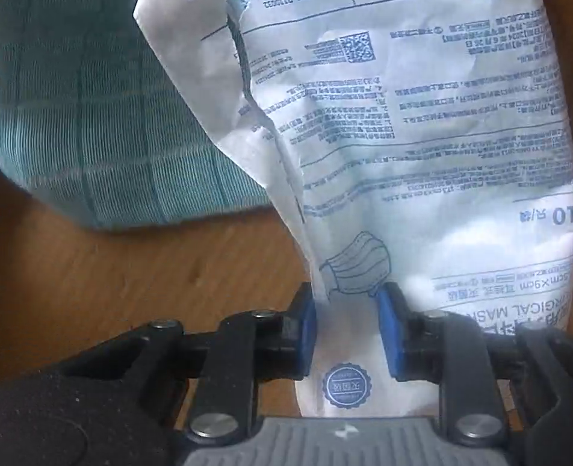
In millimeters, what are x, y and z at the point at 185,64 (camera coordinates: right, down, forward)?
(-30, -48, 123)

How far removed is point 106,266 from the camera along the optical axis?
0.633ft

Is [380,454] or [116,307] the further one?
[116,307]

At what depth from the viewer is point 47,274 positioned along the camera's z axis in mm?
193

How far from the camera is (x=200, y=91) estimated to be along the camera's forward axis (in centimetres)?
12.4

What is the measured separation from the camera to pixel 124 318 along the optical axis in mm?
190

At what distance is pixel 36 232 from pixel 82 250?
0.028 metres

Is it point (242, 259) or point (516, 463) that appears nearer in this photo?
point (516, 463)

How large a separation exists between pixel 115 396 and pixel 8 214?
0.565 ft

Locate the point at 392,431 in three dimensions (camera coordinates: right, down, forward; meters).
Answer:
(0.014, 0.028, 0.058)

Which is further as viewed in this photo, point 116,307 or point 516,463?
point 116,307

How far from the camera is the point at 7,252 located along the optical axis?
0.633 ft

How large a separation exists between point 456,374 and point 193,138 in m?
0.133

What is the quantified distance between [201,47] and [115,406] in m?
0.100

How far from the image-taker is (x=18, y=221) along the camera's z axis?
0.194 metres

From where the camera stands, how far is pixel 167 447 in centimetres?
5.6

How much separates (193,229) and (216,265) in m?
0.018

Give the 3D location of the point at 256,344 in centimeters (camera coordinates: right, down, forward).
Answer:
(-0.6, 2.3, 9.1)

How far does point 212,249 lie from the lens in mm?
194

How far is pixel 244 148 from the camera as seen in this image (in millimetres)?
125

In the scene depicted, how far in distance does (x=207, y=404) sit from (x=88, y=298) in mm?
148
